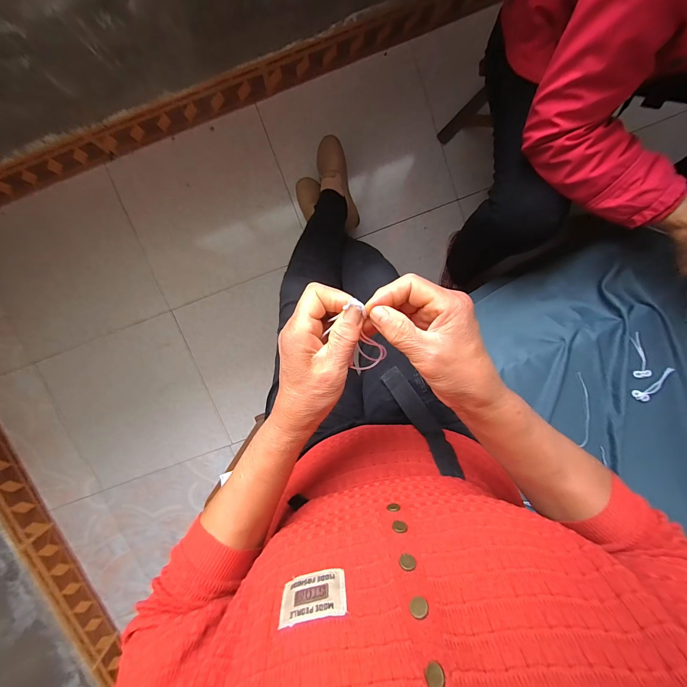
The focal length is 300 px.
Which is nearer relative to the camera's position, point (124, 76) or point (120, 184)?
point (124, 76)

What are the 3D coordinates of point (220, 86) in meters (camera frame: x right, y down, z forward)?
(-0.350, -0.731, 0.856)

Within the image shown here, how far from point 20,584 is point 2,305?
1.031 m

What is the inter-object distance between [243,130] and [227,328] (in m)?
0.651

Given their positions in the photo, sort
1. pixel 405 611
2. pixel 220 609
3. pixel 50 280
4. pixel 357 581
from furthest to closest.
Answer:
pixel 50 280
pixel 220 609
pixel 357 581
pixel 405 611

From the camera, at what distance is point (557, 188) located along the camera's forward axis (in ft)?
1.576

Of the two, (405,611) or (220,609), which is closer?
(405,611)

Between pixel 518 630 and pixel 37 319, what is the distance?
1.554 metres

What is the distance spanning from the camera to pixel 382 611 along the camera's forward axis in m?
0.200

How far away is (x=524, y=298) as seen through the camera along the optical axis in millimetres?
686

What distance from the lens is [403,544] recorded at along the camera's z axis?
23.6cm

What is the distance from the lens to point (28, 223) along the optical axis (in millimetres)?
1053

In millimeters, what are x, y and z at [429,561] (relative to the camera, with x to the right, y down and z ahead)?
(64, 163, 225)

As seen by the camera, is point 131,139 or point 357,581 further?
point 131,139

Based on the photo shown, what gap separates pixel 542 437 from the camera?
26.1cm

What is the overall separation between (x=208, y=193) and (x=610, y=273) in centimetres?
111.5

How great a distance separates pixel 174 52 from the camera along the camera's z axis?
718 millimetres

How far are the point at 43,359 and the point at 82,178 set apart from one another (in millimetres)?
679

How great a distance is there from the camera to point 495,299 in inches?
28.23

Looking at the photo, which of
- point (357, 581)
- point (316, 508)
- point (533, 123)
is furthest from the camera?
point (533, 123)

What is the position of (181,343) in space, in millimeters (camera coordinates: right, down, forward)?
(-578, -1, 1077)

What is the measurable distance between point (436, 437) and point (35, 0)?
1.028 meters

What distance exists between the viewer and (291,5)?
2.366 feet
